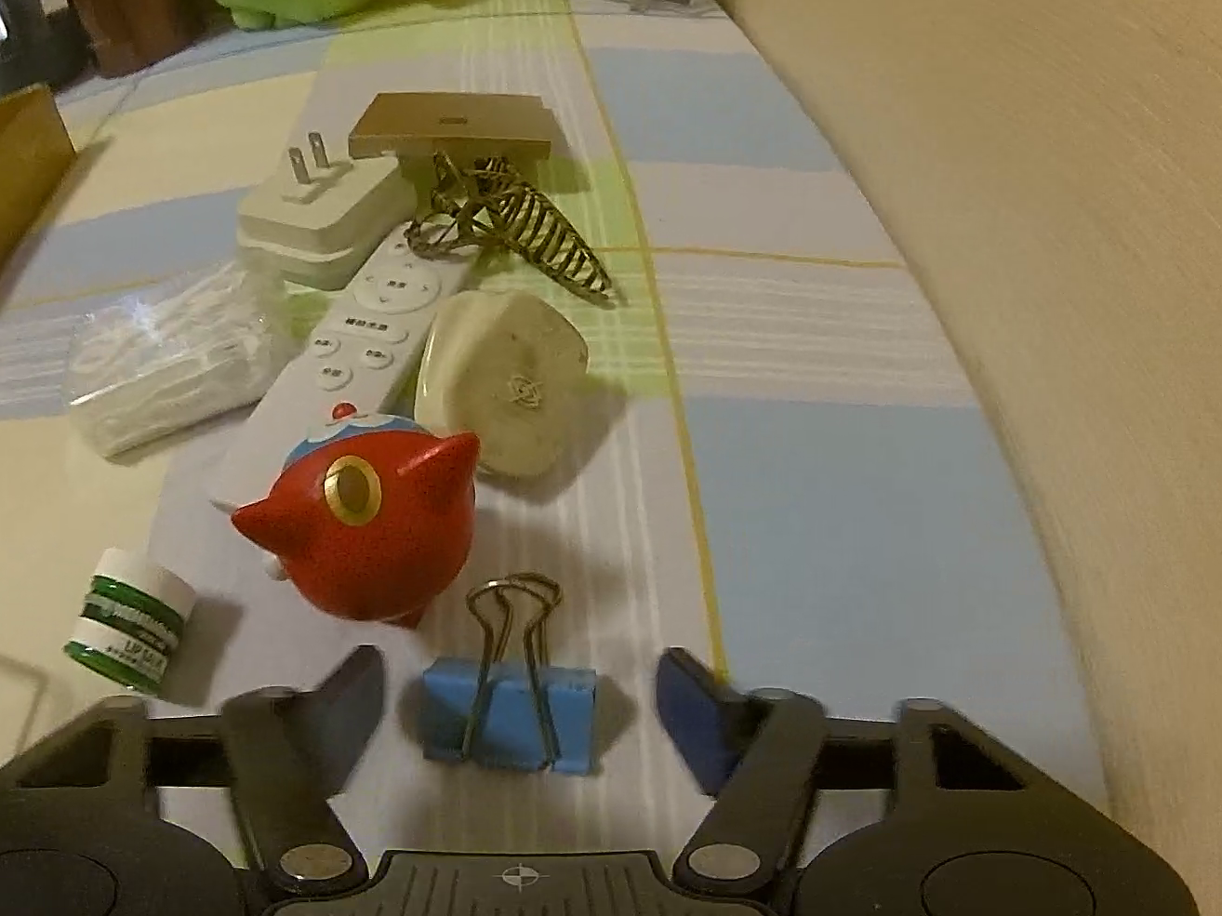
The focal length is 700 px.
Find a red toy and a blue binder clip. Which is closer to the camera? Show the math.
Red toy: at (368, 511), depth ≈ 13.2 cm
Blue binder clip: at (502, 713), depth ≈ 15.9 cm
Depths: 13.2 < 15.9
Closer: red toy
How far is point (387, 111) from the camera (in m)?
0.287
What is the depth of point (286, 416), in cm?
20.3
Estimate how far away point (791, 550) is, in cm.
19.1
